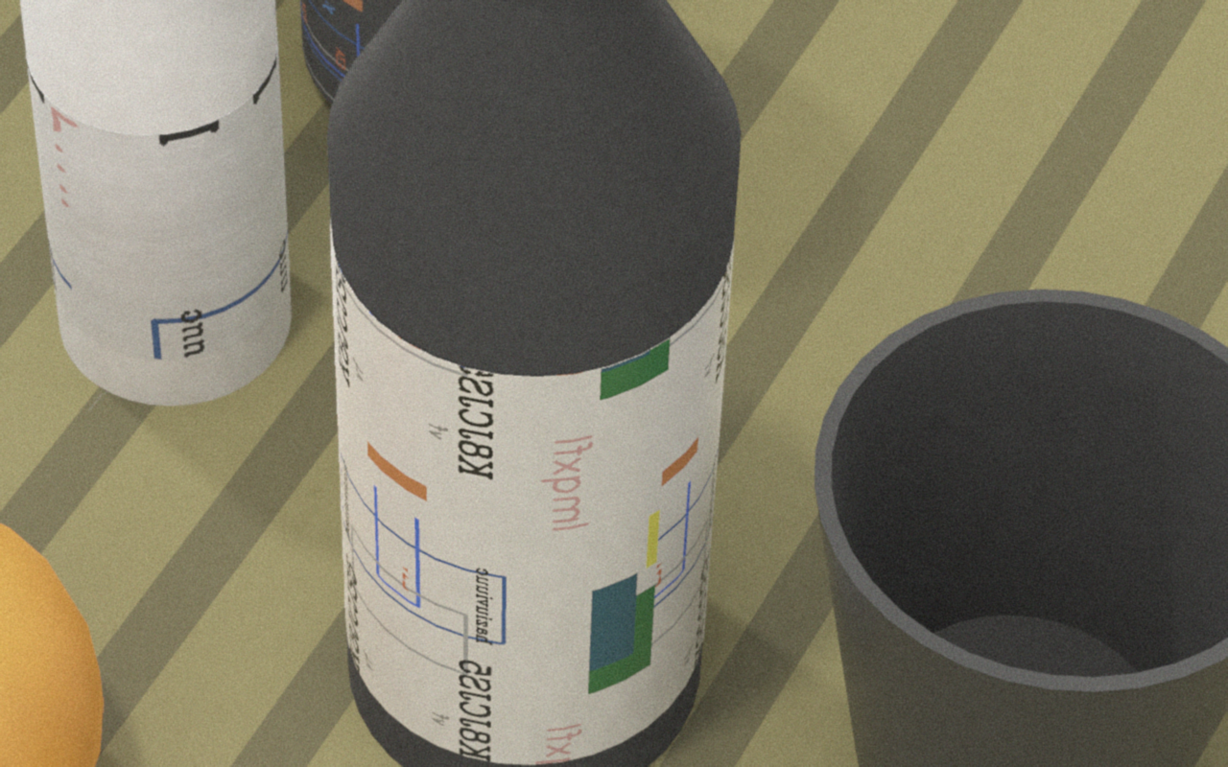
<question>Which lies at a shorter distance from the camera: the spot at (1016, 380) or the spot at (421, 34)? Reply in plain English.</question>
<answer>Depth-wise, of the spot at (1016, 380) and the spot at (421, 34), the nearer is the spot at (421, 34).</answer>
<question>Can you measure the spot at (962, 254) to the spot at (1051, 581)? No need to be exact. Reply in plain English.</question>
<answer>The segment joining the spot at (962, 254) and the spot at (1051, 581) has a length of 98 mm.</answer>
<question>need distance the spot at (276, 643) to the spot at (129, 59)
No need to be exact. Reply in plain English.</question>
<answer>distance from the spot at (276, 643) to the spot at (129, 59) is roughly 120 mm</answer>
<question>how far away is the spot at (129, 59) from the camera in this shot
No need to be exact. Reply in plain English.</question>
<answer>The distance between the camera and the spot at (129, 59) comes out to 764 mm.</answer>
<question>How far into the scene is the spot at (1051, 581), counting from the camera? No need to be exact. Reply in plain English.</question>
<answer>The distance from the camera to the spot at (1051, 581) is 801 mm.</answer>
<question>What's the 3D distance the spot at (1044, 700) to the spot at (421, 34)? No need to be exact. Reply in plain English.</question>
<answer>The 3D distance between the spot at (1044, 700) and the spot at (421, 34) comes to 159 mm.</answer>
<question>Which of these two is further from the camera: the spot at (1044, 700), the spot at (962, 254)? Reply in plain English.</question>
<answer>Of the pair the spot at (1044, 700) and the spot at (962, 254), the one farther out is the spot at (962, 254).</answer>
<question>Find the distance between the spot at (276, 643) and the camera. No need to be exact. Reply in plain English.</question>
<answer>The z-distance from the camera to the spot at (276, 643) is 805 mm.</answer>
